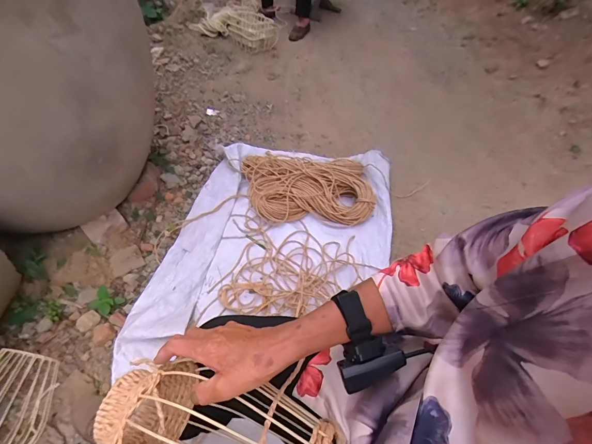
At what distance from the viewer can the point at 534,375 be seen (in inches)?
8.20

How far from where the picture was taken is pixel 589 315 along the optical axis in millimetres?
189

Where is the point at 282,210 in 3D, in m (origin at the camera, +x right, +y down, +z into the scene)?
(-0.049, -0.040, 1.164)

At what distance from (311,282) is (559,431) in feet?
2.721

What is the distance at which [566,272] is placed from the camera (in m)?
0.222

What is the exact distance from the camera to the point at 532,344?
214 mm

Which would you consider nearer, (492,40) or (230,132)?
(230,132)

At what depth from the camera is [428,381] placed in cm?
28.4

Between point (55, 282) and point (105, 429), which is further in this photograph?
point (55, 282)

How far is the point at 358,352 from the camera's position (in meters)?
0.331

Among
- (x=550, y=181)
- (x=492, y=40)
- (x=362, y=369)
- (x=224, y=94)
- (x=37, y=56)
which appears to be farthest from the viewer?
(x=492, y=40)

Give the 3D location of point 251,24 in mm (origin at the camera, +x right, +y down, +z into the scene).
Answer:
(-326, -1446, 2351)

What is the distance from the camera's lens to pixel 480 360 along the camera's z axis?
24.8 cm

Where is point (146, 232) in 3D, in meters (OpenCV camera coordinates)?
(-0.526, 0.037, 1.134)

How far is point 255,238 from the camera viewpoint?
3.734 feet

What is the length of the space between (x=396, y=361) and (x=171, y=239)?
0.951 metres

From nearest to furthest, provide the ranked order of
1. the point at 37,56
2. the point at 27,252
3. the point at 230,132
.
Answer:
the point at 37,56
the point at 27,252
the point at 230,132

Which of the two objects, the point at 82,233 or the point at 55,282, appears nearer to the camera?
the point at 55,282

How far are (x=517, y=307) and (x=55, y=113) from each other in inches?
34.42

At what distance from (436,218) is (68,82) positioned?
116.7 cm

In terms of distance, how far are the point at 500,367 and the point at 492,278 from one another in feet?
0.314

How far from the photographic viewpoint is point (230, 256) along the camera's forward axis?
1.098 m

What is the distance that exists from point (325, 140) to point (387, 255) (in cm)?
81.1
